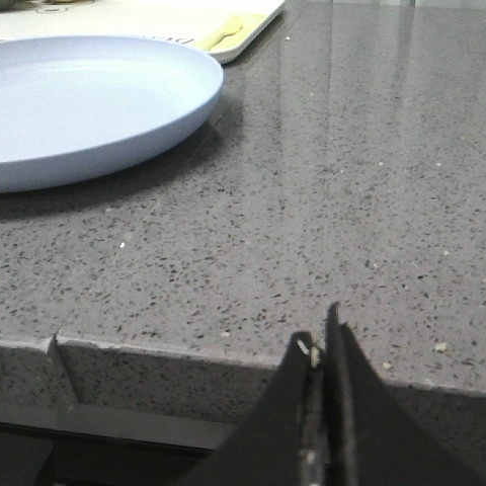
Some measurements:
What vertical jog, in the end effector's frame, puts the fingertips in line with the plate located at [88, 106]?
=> Move 2.9 cm up.
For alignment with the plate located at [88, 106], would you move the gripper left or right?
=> Pretty sure it's left.
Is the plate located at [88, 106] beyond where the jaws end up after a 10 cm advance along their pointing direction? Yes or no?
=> yes
